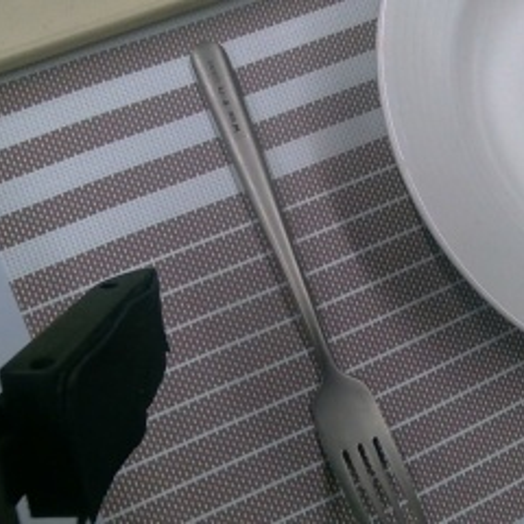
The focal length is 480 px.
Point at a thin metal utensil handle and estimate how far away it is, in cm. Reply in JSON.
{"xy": [215, 73], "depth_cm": 17.3}
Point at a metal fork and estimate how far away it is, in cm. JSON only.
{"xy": [356, 442], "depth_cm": 16.9}
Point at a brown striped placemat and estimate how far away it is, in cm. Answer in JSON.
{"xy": [103, 180], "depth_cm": 16.8}
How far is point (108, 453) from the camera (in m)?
0.07
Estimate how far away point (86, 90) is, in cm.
17.0
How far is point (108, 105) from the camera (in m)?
0.17
